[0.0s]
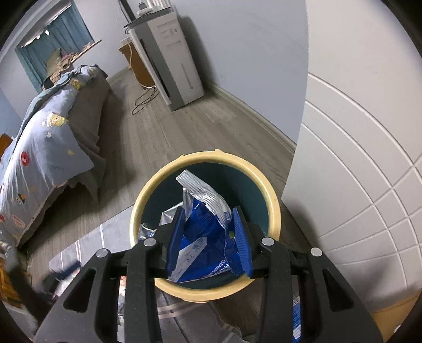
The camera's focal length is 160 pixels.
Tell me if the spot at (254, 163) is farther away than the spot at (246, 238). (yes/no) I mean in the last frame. yes
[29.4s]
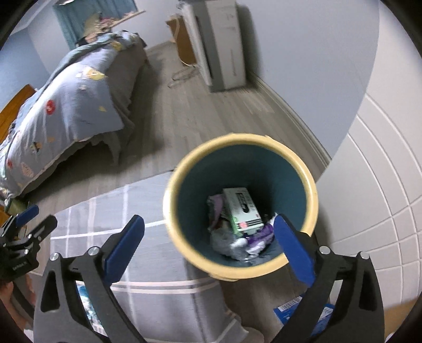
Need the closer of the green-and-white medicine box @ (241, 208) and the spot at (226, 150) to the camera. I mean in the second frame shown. the spot at (226, 150)
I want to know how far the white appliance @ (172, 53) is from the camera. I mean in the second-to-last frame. 25.2 inches
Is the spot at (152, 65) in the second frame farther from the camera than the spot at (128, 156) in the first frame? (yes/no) yes
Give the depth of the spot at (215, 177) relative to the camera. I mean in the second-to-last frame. 13.4 inches
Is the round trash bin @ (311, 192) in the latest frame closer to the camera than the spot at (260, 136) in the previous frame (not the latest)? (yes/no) yes
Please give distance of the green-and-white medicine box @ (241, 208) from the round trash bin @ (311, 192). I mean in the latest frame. 7.8 inches
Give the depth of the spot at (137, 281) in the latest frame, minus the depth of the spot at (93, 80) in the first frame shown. -33.6 inches
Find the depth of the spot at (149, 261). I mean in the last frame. 9.9 inches
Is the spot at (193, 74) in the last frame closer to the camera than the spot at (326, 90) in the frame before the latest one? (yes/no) no
